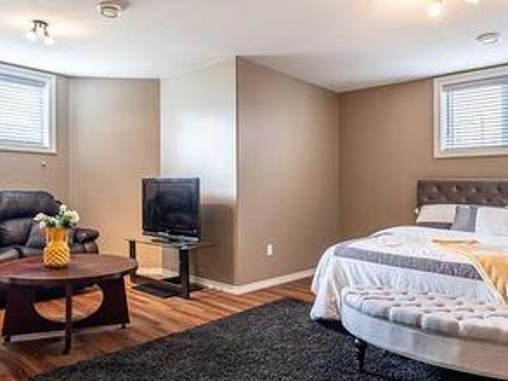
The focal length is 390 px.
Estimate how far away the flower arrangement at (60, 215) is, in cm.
287.5
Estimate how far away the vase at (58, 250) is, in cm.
282.9
